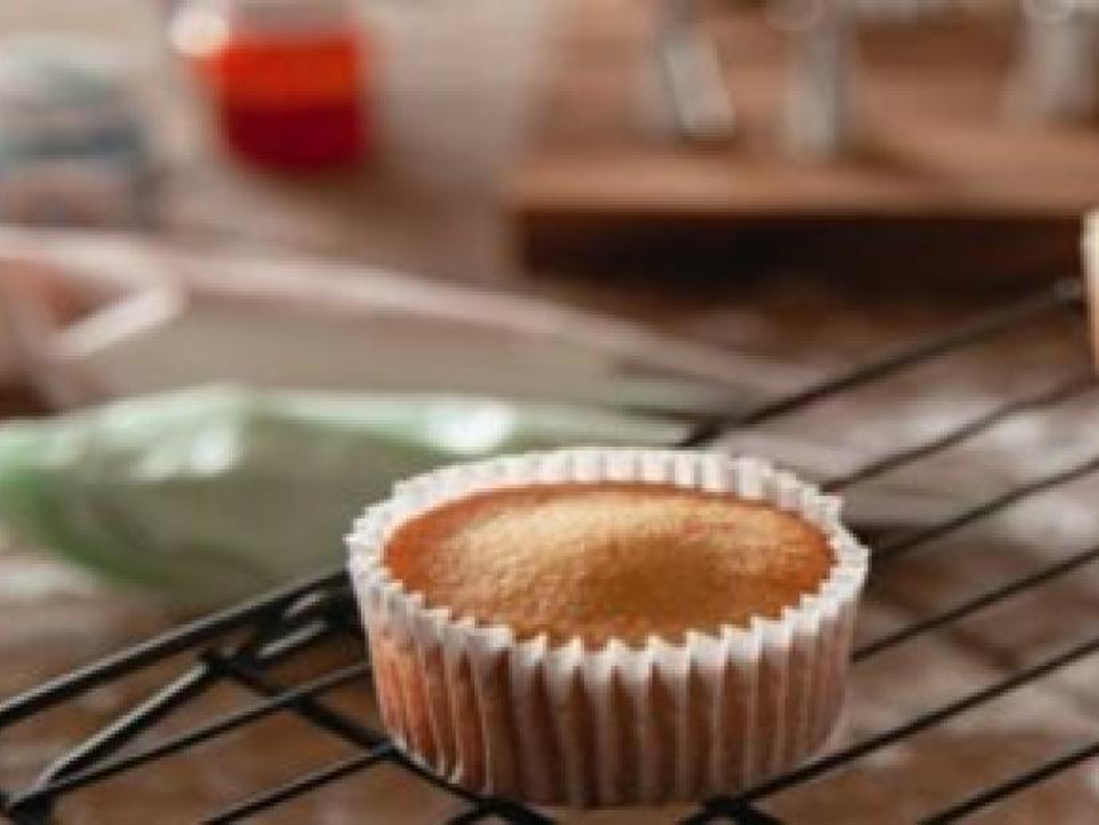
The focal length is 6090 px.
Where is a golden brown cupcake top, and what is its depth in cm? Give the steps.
Position in the image: (608, 559)
Opposite edges: (385, 555), (832, 559)
Size in the image = sqrt((832 - 385)^2 + (559 - 555)^2) = 447 px
Actual size: about 6.1 cm
Distance from the camera = focal length * actual size / size in the image = 6090 * 6.1 / 447 = 83.1 cm
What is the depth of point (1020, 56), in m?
1.143
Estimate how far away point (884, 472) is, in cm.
95.7
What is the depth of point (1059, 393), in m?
0.986
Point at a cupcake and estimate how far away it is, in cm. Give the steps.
Position in the image: (607, 623)
Opposite edges: (364, 623), (849, 623)
Size in the image = 849 - 364 = 485 px
Actual size: about 6.6 cm
Distance from the camera = focal length * actual size / size in the image = 6090 * 6.6 / 485 = 82.9 cm
